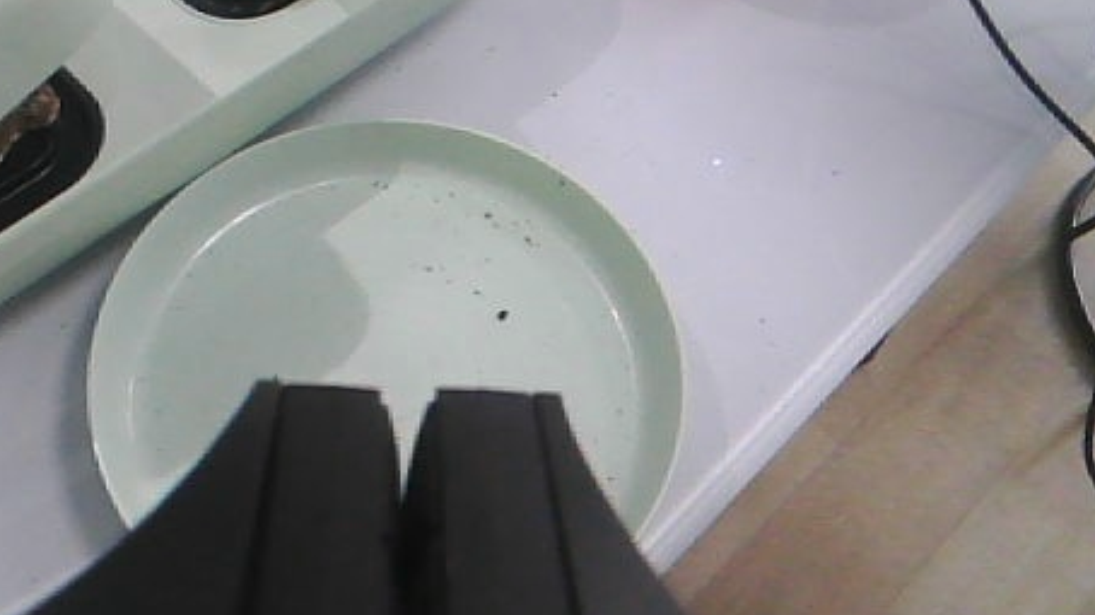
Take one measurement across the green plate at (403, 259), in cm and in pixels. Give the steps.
Real size ≈ 18.1 cm
Opposite edges: (101, 319), (675, 332)
Size in the image = √((675 − 101)² + (332 − 319)²) = 574 px
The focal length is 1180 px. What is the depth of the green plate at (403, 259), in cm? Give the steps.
Distance from the camera = focal length × real size ÷ size in the image = 1180 × 18.1 ÷ 574 = 37.2 cm
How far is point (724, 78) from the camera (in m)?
0.46
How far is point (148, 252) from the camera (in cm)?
38.7
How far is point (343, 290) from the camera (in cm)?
39.8
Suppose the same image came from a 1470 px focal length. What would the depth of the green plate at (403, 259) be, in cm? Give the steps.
Distance from the camera = focal length × real size ÷ size in the image = 1470 × 18.1 ÷ 574 = 46.4 cm
